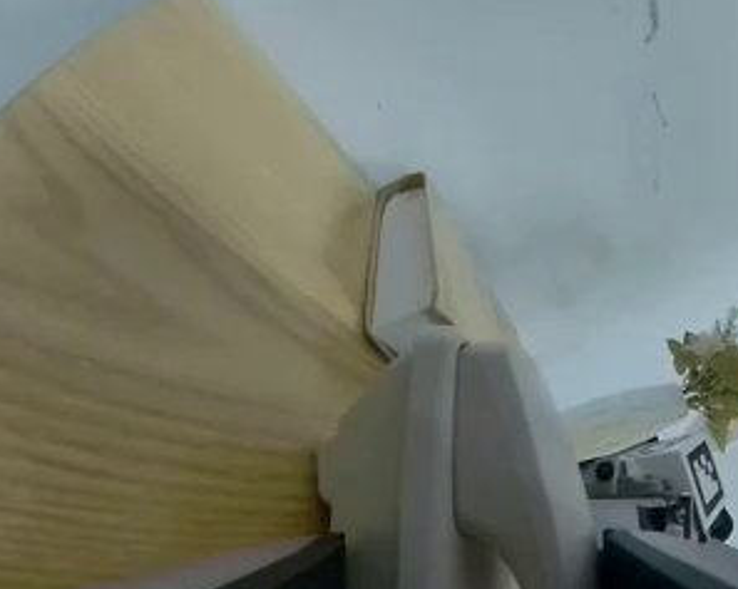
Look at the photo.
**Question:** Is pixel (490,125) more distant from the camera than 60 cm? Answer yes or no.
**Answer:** No

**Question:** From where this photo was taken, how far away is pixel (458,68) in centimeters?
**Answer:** About 24.1 cm

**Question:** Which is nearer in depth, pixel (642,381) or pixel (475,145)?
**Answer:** Pixel (475,145)

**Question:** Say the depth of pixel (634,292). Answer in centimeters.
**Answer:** About 43.9 cm

